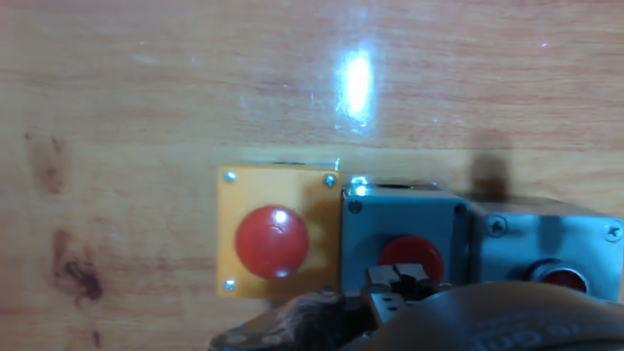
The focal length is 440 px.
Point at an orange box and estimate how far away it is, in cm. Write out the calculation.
Position in the image: (256, 186)
Endpoints: (278, 166), (278, 299)
Apparent size = 299 − 166 = 133 px
Physical size ≈ 7.9 cm
Depth = focal length × physical size ÷ apparent size = 440 × 7.9 ÷ 133 = 26.1 cm
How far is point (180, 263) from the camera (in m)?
0.329
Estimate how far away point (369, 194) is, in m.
0.249
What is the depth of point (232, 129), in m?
0.316
